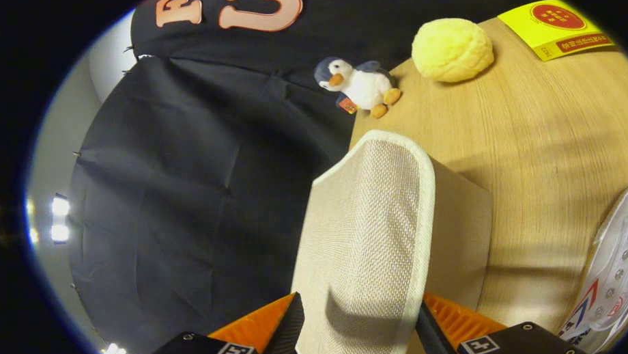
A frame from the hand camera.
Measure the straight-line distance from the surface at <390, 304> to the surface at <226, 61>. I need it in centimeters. About 109.6 centimeters.
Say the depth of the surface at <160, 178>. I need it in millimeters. Somewhere near 800 millimeters.
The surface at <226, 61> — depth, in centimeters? It's roughly 82.9 centimeters from the lens.
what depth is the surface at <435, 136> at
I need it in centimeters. The surface at <435, 136> sits about 36.9 centimeters away.
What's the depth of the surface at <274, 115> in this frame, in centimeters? Its depth is about 94.9 centimeters.
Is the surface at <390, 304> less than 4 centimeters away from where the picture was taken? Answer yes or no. no
